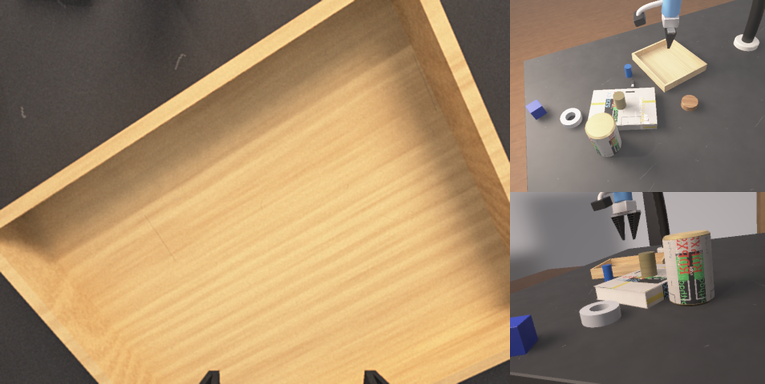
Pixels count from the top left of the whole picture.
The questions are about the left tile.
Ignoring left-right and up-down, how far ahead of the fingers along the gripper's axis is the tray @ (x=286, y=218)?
roughly 9.1 cm
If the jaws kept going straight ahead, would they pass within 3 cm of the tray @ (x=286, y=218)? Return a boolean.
true
